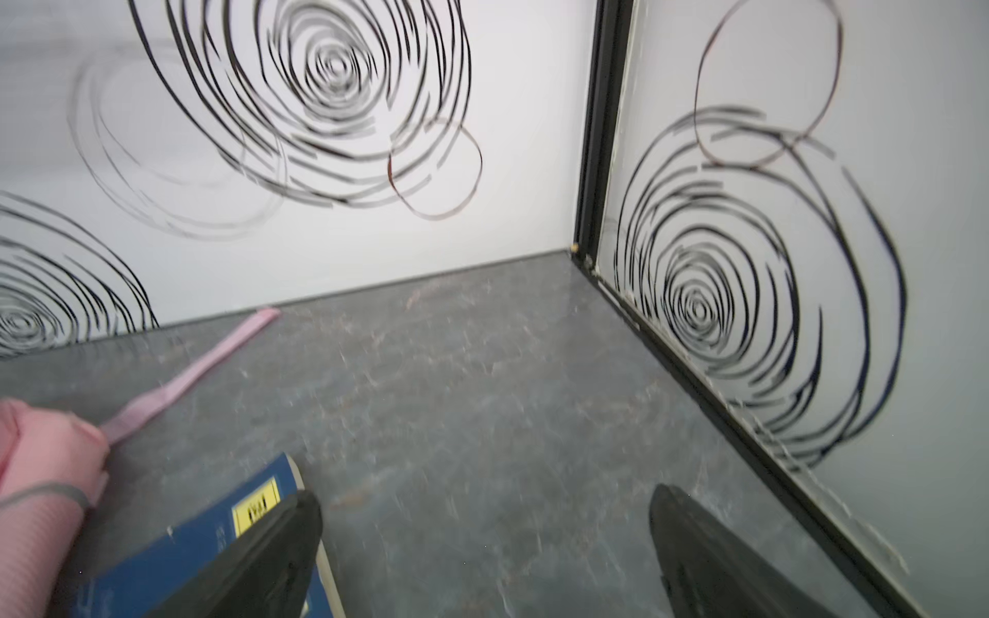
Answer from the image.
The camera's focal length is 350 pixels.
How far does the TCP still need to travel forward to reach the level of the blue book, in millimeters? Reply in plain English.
Along the gripper's pointing direction, the blue book lies ahead of the fingertips by 56mm.
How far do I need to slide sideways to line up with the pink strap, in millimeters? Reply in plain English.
The lateral offset of the pink strap from the gripper fingertips is 316mm to the left.
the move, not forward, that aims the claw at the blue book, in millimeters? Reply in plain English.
The lateral and vertical move bringing the gripper in line with the blue book is 215mm to the left and 152mm down.
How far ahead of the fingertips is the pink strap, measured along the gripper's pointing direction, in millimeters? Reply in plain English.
The axial distance from the jaws to the pink strap is 205mm.
